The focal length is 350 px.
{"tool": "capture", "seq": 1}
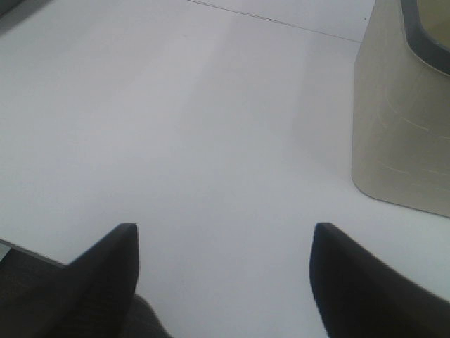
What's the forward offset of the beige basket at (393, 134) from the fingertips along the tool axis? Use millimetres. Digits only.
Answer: 235
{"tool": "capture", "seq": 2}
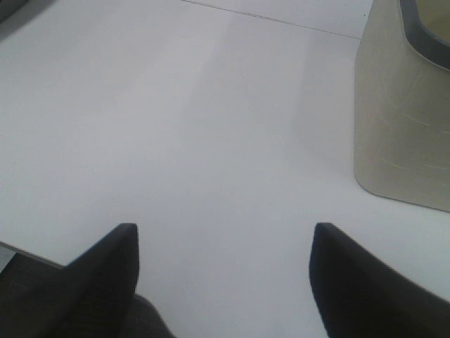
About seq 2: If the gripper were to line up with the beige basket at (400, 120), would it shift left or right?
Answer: right
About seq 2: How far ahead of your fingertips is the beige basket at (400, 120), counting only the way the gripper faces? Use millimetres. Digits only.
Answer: 227
